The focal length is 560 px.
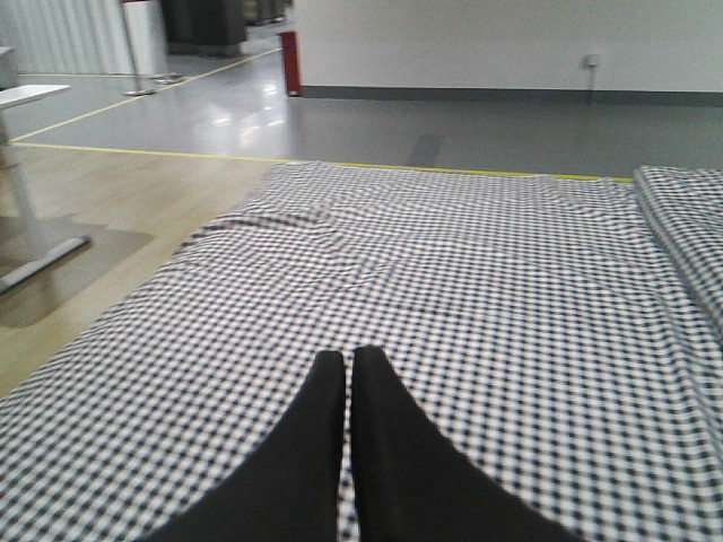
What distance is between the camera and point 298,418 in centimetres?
8.9

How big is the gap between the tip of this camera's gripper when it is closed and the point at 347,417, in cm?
16.3

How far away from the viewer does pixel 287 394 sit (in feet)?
2.56

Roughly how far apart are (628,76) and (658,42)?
29.5 centimetres

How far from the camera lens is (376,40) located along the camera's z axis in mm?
4689

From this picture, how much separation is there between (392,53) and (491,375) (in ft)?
14.15

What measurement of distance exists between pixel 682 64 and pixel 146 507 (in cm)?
481.0

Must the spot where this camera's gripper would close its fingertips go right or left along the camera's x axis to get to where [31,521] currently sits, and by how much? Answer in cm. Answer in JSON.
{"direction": "left", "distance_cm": 35.1}

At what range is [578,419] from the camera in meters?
0.72

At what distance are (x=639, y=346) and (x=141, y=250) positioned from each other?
203.1 cm

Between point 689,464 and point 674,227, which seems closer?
point 689,464

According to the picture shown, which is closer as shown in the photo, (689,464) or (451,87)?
(689,464)

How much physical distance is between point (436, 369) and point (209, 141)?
335.3 centimetres

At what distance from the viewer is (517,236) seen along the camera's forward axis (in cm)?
121.5

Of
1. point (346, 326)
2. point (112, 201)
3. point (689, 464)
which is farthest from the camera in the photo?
point (112, 201)

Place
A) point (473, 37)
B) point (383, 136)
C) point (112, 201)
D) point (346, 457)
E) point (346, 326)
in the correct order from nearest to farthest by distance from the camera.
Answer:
point (346, 457) → point (346, 326) → point (112, 201) → point (383, 136) → point (473, 37)

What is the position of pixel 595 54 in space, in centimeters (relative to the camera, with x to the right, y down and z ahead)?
(190.0, -148.7, 433.2)

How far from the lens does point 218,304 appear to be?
3.288 ft

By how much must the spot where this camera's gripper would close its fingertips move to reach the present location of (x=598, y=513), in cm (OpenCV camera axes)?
(26.7, 25.5, 48.5)

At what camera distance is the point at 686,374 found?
778mm

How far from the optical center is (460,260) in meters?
1.12

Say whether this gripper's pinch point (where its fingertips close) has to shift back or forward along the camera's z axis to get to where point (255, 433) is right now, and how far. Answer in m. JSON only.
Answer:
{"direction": "forward", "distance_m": 0.600}

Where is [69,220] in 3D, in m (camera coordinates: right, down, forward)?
(-1.345, -0.131, 2.715)

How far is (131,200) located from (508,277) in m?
2.37

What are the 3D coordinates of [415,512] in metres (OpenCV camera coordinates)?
(0.007, 0.029, 0.063)

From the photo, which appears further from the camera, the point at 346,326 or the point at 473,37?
the point at 473,37

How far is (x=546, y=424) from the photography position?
0.72m
